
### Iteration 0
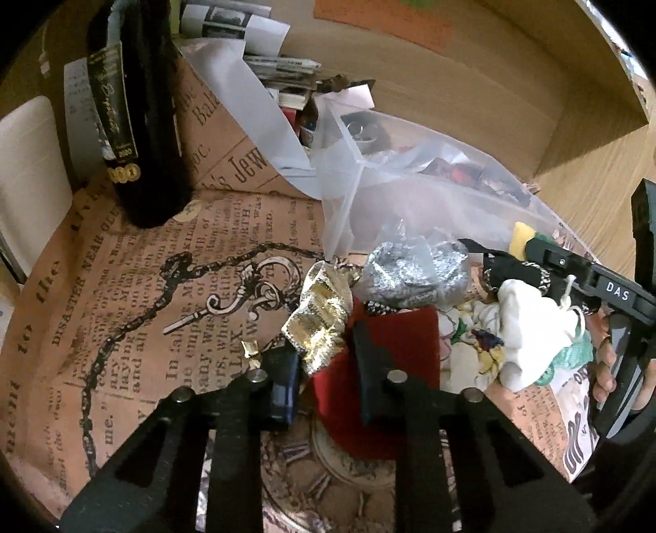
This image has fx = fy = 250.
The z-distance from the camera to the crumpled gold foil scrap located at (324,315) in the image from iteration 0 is 10.1 centimeters.

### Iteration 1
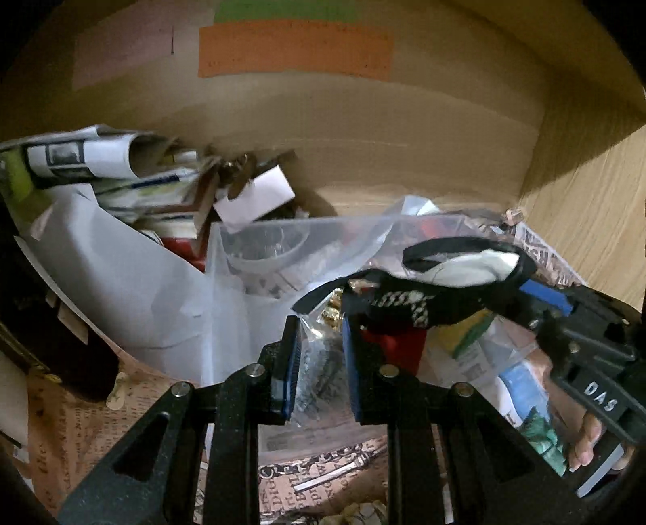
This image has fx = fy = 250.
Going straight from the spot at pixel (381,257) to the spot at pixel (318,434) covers 19.8 centimeters.

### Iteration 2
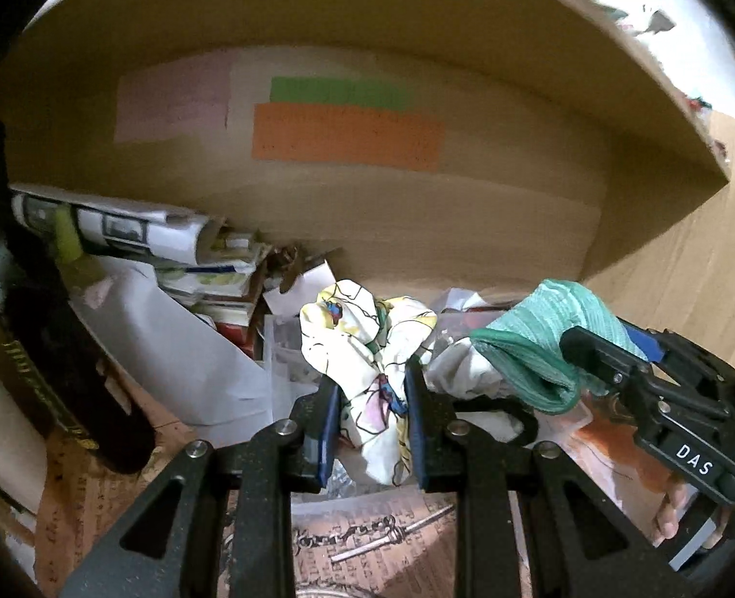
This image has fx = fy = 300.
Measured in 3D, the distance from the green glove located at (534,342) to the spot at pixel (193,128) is 34.3 centimeters.
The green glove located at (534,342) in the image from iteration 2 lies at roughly 12.0 centimeters from the camera.
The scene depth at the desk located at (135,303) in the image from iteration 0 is 12.3 centimeters.
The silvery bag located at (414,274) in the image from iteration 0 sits 14.5 centimeters from the camera.
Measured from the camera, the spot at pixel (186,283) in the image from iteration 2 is 20.3 centimeters away.
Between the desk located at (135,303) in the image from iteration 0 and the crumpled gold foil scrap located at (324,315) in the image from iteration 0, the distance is 12.1 centimeters.
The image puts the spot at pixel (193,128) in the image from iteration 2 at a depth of 23.3 centimeters.
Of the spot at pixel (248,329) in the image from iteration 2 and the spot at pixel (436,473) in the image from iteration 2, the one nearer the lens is the spot at pixel (436,473) in the image from iteration 2.
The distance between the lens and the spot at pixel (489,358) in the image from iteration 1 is 19.0 centimeters.
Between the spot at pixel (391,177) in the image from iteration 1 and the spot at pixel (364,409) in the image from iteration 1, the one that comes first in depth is the spot at pixel (364,409) in the image from iteration 1.
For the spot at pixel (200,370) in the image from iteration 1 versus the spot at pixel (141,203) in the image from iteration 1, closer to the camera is the spot at pixel (141,203) in the image from iteration 1.
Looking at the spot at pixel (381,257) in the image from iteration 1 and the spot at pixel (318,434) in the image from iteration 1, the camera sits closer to the spot at pixel (318,434) in the image from iteration 1.
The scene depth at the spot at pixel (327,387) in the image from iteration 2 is 10.0 centimeters.
